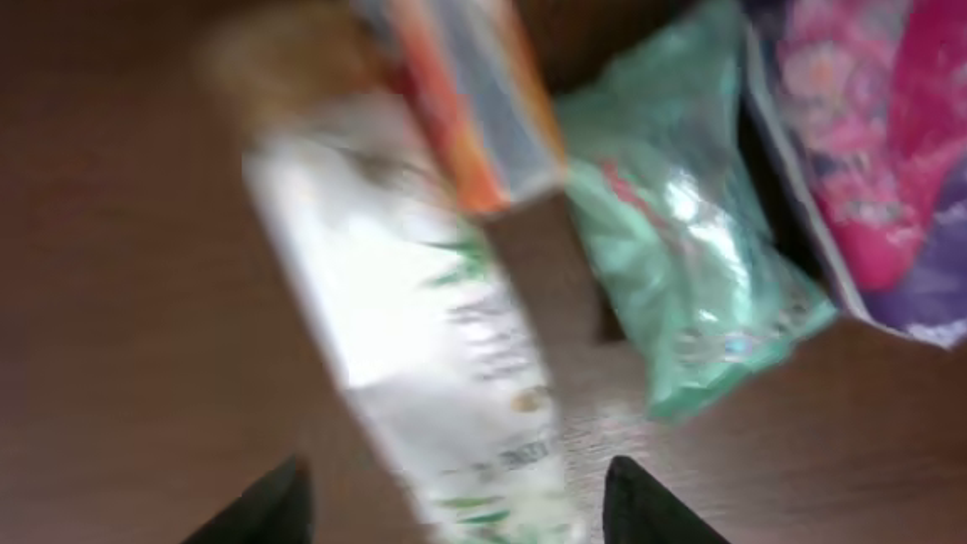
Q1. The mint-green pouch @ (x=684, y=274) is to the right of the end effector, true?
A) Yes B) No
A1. A)

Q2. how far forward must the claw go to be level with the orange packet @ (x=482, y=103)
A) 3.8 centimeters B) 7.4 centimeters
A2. B)

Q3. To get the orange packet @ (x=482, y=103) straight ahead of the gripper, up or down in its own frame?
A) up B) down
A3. A)

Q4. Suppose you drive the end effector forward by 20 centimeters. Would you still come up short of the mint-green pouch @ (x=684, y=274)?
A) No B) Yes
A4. A)

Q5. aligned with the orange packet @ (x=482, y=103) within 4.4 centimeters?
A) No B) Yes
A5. A)

